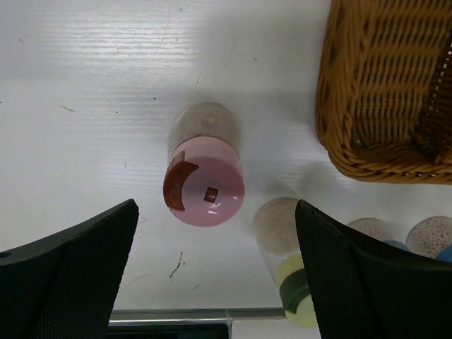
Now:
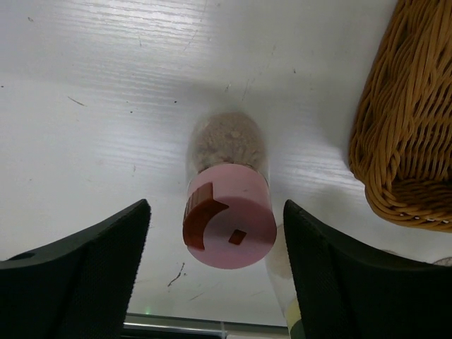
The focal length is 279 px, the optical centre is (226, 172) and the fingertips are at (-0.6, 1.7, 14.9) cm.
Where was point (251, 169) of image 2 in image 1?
[219, 139]
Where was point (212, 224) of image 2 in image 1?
[188, 185]
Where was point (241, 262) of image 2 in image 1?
[218, 218]
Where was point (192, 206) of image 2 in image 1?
[168, 171]
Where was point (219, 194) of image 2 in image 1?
[189, 156]
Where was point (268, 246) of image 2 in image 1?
[239, 200]
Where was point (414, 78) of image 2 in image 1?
[348, 46]
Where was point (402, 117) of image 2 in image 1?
[345, 81]
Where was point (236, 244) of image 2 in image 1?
[211, 201]
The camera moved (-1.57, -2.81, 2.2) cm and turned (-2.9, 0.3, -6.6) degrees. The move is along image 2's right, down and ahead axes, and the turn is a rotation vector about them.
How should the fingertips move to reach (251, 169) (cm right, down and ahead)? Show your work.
Same point in image 1: (219, 139)
Lens distortion: small
Corrected for the turn = (219, 139) rotated by (2.9, -0.3, 6.6) degrees = (222, 124)
Shift in y = 124 − 169 = -45 px
Pixels from centre = 124 − 172 = -48 px
Depth = (focal length × move down − pixels from centre × move ahead) ÷ shift = (279 × (-2.81) − (-48) × 2.2) ÷ (-45) = (-783.99 − (-105.6)) ÷ (-45) = -678.39 ÷ (-45) = 15.1 cm
Right of the camera = (x − centre x) × depth ÷ focal length = (251 − 226) × 15.1 ÷ 279 = 1.4 cm
Down from the camera = (y − centre y) × depth ÷ focal length = (169 − 172) × 15.1 ÷ 279 = -0.2 cm
From the fingertips = (right, down, depth) − fingertips = (1.4, -0.2, 15.1) − (-0.6, 1.7, 14.9) = (2.0, -1.9, 0.2) cm
Would closing now pinch that exact spot? no
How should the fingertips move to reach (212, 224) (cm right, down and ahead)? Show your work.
Same point in image 1: (188, 185)
Lens distortion: small
Corrected for the turn = (188, 185) rotated by (2.9, -0.3, 6.6) degrees = (186, 166)
Shift in y = 166 − 224 = -58 px
Pixels from centre = 166 − 172 = -6 px
Depth = (focal length × move down − pixels from centre × move ahead) ÷ shift = (279 × (-2.81) − (-6) × 2.2) ÷ (-58) = (-783.99 − (-13.2)) ÷ (-58) = -770.79 ÷ (-58) = 13.3 cm
Right of the camera = (x − centre x) × depth ÷ focal length = (212 − 226) × 13.3 ÷ 279 = -0.7 cm
Down from the camera = (y − centre y) × depth ÷ focal length = (224 − 172) × 13.3 ÷ 279 = 2.5 cm
From the fingertips = (right, down, depth) − fingertips = (-0.7, 2.5, 13.3) − (-0.6, 1.7, 14.9) = (-0.1, 0.8, -1.6) cm
Would closing now pinch that exact spot? yes
